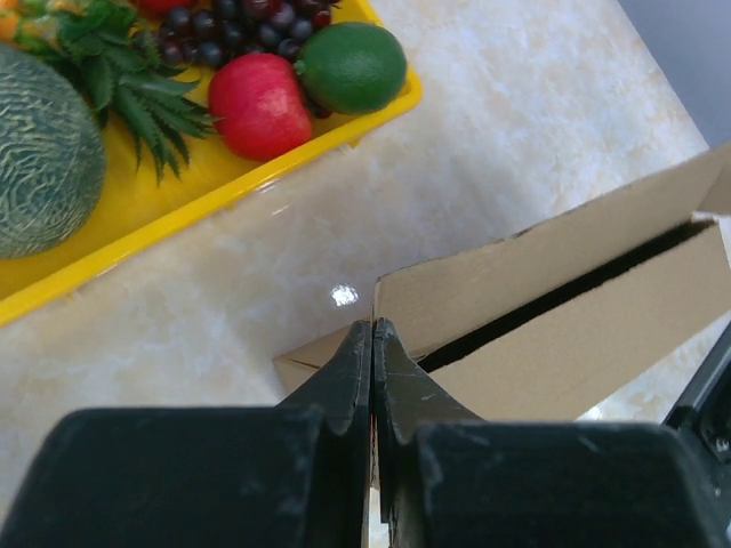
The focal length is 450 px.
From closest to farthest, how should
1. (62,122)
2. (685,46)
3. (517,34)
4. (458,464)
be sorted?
(458,464) < (62,122) < (517,34) < (685,46)

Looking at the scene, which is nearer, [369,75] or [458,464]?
[458,464]

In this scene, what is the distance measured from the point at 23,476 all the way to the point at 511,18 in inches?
24.94

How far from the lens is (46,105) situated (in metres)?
0.224

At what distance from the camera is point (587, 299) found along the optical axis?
22.3 centimetres

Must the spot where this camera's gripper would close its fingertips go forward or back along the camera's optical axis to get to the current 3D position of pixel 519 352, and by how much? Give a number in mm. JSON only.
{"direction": "forward", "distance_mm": 54}

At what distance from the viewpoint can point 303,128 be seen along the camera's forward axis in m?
0.324

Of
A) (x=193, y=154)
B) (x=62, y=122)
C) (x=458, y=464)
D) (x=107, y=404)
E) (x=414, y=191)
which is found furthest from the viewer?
(x=414, y=191)

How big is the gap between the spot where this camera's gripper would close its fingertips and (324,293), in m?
0.229

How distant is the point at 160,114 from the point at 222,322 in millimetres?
152

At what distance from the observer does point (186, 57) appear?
0.345m

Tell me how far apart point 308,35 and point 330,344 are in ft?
0.787

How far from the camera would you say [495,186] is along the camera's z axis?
0.469 m

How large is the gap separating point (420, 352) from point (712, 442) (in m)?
0.515

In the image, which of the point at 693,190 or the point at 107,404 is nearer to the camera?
the point at 693,190

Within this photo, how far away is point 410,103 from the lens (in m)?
0.372

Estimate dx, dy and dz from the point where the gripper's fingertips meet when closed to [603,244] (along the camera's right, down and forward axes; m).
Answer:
(0.122, -0.035, 0.085)

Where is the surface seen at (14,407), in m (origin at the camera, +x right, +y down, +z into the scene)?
(-0.227, 0.084, 0.280)

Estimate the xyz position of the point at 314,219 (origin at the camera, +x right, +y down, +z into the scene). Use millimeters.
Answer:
(-49, -47, 383)

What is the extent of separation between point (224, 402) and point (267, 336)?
0.190ft

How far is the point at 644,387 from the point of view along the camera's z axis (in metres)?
0.496

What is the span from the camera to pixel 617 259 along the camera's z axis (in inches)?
9.83

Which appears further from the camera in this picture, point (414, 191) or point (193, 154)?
point (414, 191)

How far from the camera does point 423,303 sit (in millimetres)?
168

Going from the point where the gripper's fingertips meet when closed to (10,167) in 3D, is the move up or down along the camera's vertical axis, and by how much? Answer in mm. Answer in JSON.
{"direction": "up", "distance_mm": 71}

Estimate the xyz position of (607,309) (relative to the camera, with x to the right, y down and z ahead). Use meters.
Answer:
(0.122, 0.018, 0.229)

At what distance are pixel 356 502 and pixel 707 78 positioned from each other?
2.713 feet
